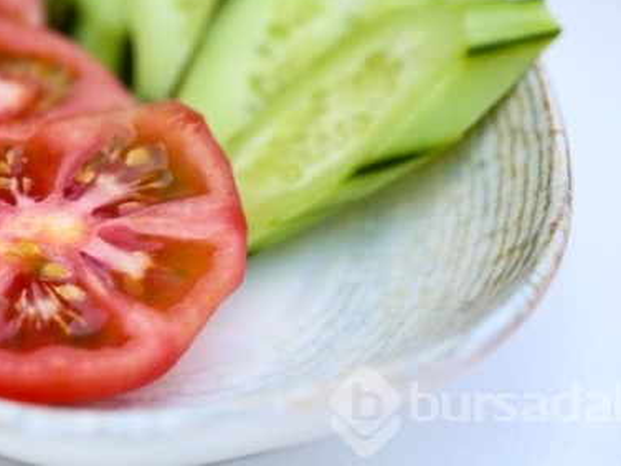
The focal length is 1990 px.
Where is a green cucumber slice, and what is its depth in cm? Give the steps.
Position in the image: (382, 108)
Endpoints: (243, 200), (540, 2)
Apparent size = sqrt((540 - 243)**2 + (200 - 2)**2) = 357 px
Actual size ~ 5.8 cm
Distance from the camera = focal length * actual size / apparent size = 1990 * 5.8 / 357 = 32.3 cm
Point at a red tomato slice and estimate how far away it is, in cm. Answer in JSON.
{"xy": [40, 252], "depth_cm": 29.8}
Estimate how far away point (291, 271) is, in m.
0.331
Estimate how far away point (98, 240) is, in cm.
30.1
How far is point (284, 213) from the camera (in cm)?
32.0
